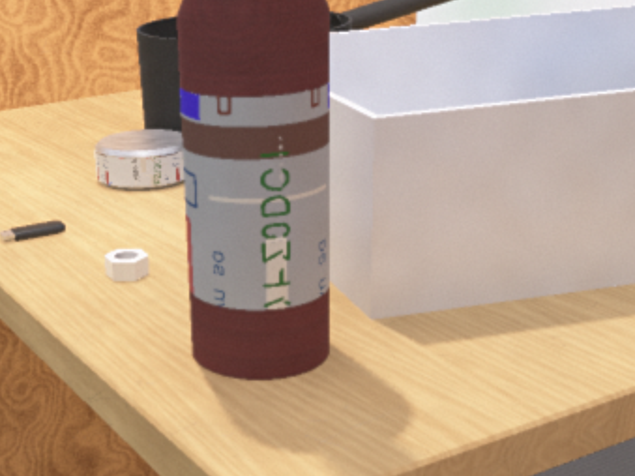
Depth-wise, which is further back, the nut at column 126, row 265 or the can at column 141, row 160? the can
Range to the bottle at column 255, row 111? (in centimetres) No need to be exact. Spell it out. fifty-two centimetres
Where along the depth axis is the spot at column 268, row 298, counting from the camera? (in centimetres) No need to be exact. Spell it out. fifty-five centimetres
